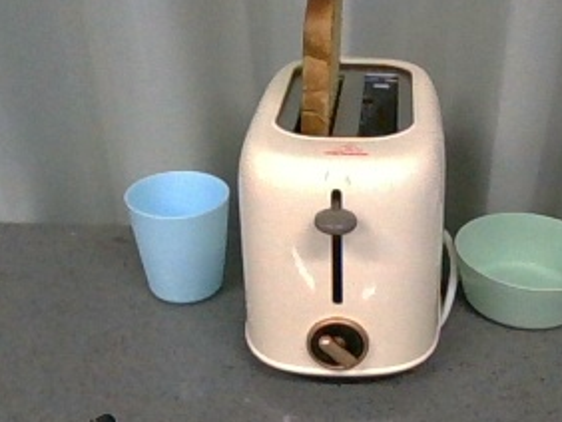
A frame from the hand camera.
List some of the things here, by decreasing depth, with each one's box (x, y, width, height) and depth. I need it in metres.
1. light blue cup: [124, 171, 105, 132]; 0.596 m
2. cream toaster: [239, 58, 217, 320]; 0.471 m

